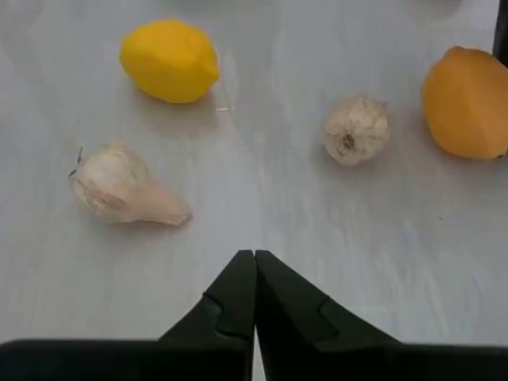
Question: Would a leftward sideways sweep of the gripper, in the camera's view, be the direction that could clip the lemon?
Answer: yes

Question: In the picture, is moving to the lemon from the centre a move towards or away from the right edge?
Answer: away from

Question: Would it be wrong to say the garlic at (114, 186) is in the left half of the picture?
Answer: no

